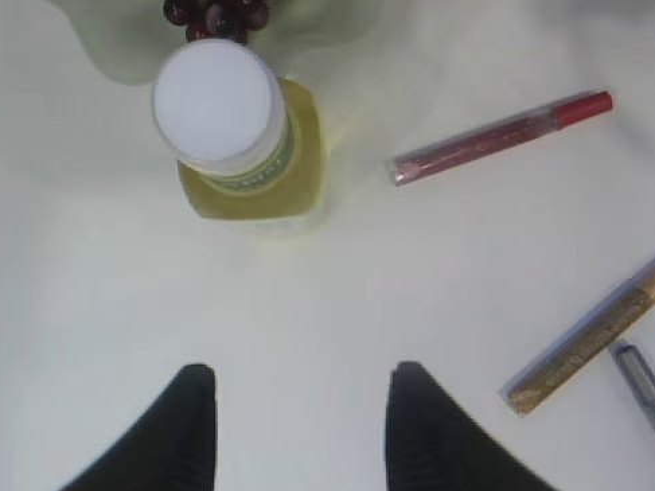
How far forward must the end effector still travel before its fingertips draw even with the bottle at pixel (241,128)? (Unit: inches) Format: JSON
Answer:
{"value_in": 3.8}
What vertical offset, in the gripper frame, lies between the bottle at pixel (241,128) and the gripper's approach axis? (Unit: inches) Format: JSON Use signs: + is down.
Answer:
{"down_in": -1.2}
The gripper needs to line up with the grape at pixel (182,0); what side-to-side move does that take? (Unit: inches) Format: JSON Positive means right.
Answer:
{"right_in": -2.6}
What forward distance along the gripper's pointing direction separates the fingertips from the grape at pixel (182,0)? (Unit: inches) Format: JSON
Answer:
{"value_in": 12.0}
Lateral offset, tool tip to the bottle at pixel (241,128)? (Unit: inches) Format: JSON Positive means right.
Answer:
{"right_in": -0.7}
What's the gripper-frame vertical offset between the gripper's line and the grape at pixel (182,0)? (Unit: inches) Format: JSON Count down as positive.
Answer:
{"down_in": -2.4}
